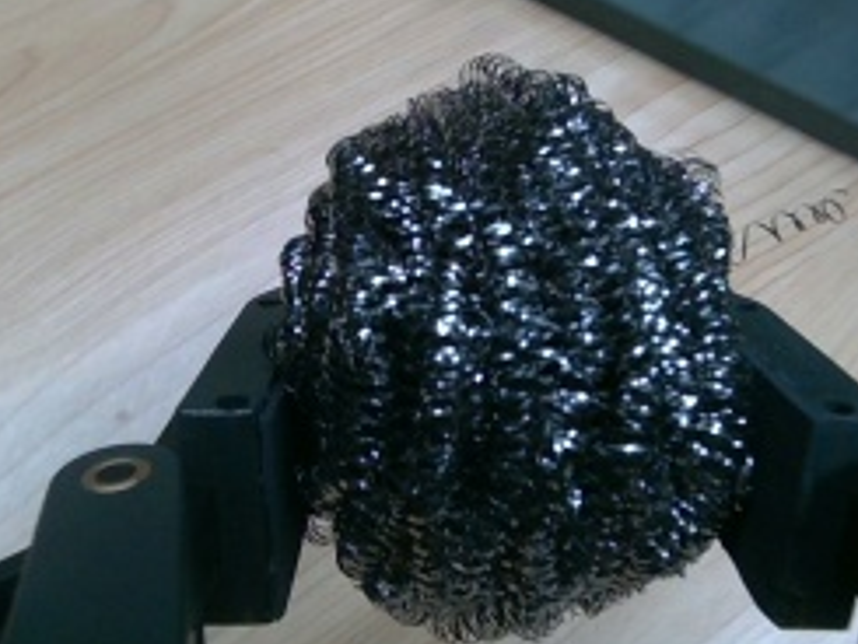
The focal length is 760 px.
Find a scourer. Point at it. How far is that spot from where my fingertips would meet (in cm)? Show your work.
Where the fingertips would meet: pixel (488, 348), depth: about 11.4 cm
Scourer: pixel (509, 365), depth: about 6.8 cm
Forward = object depth - fingertip depth = 6.8 - 11.4 = -4.6 cm
Right of the fingertips: about -0.2 cm
Down from the fingertips: about -0.1 cm
Distance = sqrt(forward^2 + right^2 + down^2) = sqrt((-4.6)^2 + (-0.2)^2 + (-0.1)^2) = 4.6 cm
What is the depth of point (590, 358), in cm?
7.0
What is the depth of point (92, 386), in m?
0.18
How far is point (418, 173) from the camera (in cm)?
7.4
